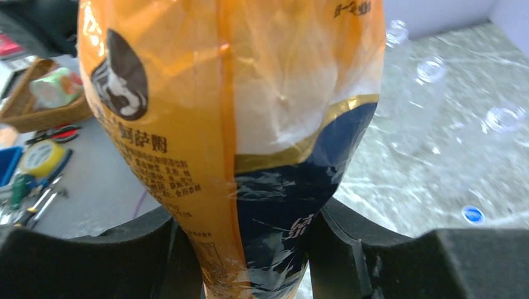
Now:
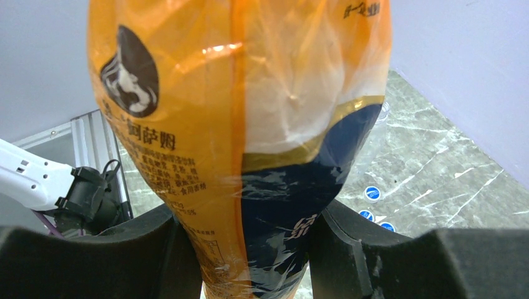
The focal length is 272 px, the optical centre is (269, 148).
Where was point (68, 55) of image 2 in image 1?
hidden
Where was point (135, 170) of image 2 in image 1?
hidden
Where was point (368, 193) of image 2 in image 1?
[467, 214]
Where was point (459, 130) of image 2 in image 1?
out of view
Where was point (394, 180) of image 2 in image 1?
[508, 209]
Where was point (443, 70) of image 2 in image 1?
out of view
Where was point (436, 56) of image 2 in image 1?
out of view
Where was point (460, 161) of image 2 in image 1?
out of view
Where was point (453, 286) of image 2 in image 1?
on the gripper
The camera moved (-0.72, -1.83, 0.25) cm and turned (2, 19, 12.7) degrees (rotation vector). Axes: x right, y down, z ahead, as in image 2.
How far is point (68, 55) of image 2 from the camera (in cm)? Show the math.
Match in image 1: hidden, so can't triangulate
Depth by eye ≈ 55.5 cm
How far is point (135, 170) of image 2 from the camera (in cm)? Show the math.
Match in image 1: hidden, so can't triangulate
Depth by eye ≈ 58.2 cm
